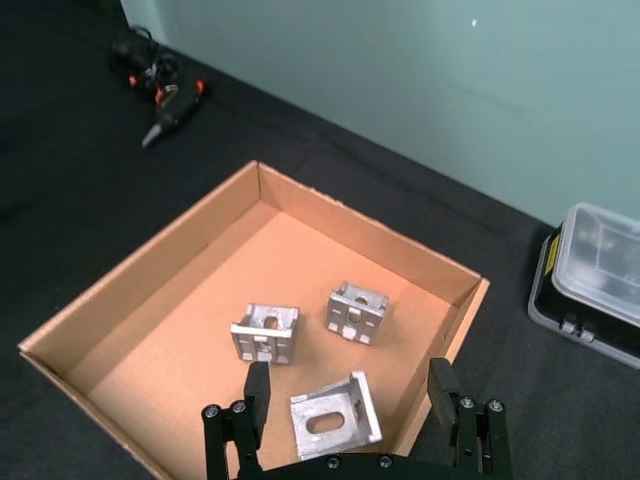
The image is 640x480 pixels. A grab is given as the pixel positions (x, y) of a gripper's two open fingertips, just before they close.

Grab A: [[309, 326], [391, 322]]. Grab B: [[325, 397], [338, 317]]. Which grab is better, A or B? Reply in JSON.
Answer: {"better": "A", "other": "blocked"}

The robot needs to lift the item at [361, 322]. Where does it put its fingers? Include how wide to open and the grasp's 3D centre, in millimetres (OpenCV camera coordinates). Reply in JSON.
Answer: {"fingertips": [[326, 290], [375, 370]], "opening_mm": 64, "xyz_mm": [20, 58, 261]}

